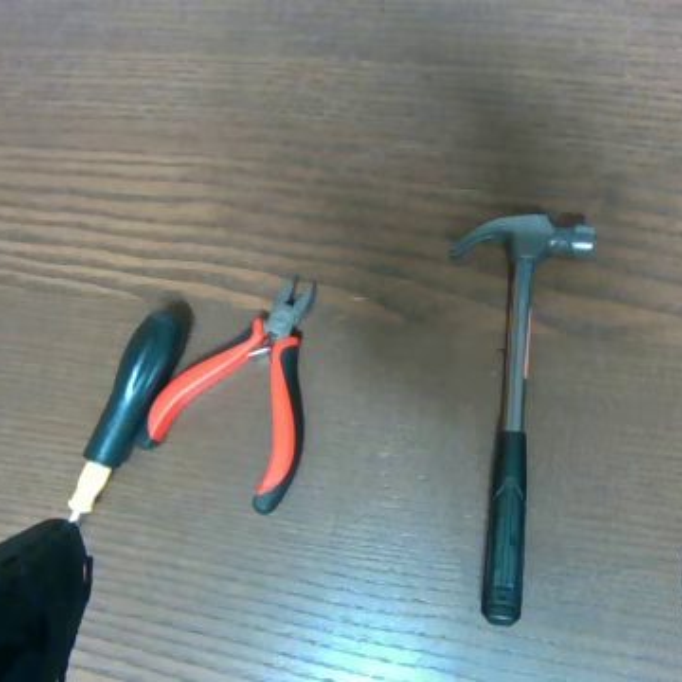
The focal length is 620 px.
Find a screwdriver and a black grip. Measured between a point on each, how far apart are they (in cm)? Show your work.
Screwdriver: pixel (150, 358), depth ~ 28.7 cm
Black grip: pixel (508, 484), depth ~ 27.1 cm
Gap across the image ~ 17.3 cm
Depth gap = 28.7 - 27.1 = 1.6 cm
Total distance = sqrt(gap across the image**2 + depth gap**2) = sqrt(17.3**2 + 1.6**2) = 17.4 cm
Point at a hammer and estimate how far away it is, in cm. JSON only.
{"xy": [533, 237], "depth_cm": 29.0}
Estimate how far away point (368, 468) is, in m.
0.287
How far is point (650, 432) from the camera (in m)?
0.279
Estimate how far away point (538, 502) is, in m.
0.277
